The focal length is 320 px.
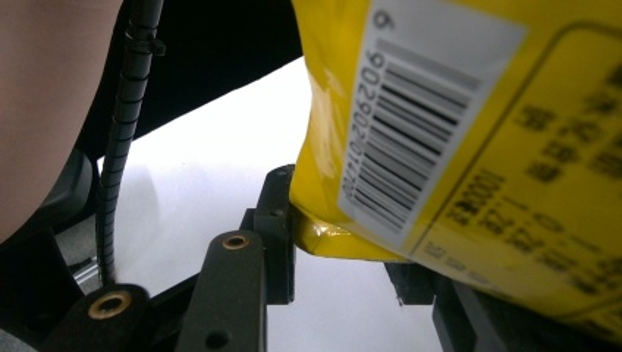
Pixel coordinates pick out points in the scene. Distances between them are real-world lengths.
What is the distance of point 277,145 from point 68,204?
0.177 meters

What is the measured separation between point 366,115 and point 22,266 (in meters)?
0.306

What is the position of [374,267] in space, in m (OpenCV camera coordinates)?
(0.043, 0.060, 0.209)

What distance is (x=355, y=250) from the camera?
0.085 m

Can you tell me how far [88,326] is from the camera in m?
0.054

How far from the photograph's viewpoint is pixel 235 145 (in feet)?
1.098

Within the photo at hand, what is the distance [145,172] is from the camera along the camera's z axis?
0.340 meters

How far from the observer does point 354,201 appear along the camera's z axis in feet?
0.227

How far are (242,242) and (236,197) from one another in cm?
21.4

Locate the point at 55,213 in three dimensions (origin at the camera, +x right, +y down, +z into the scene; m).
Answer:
(-0.181, 0.026, 0.224)

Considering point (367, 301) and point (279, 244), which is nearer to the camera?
point (279, 244)

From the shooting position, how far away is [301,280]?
21.5 centimetres

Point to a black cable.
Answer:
(125, 125)

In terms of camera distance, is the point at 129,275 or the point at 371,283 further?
the point at 129,275

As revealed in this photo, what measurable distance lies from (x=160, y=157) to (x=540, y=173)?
1.212ft

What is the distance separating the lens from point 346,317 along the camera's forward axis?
0.627ft

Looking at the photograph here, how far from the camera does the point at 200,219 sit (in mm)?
275

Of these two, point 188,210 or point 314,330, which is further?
point 188,210
